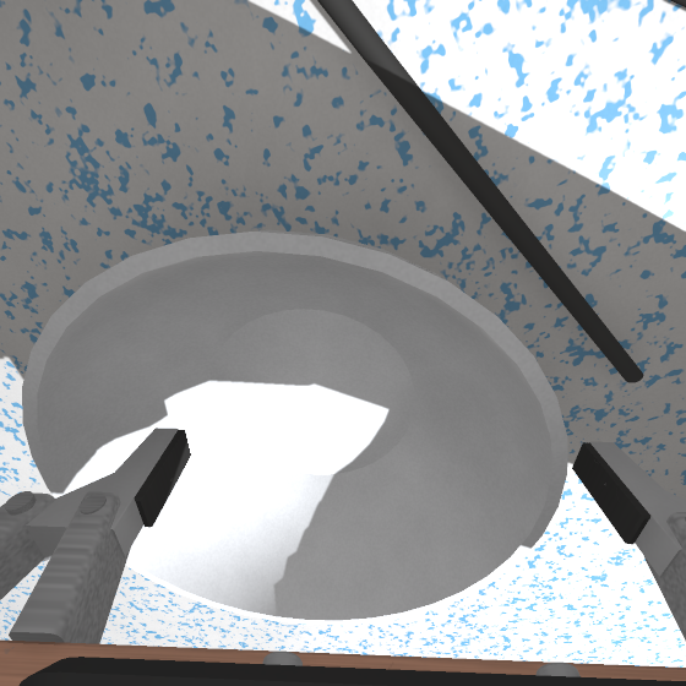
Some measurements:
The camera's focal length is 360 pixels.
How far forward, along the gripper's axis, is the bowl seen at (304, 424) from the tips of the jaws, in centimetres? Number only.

1.8

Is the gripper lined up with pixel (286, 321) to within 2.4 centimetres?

nope

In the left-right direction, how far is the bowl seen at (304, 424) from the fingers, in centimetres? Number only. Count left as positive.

2.4

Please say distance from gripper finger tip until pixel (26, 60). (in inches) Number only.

4.8

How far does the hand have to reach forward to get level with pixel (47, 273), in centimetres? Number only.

2.4

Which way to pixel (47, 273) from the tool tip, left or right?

left

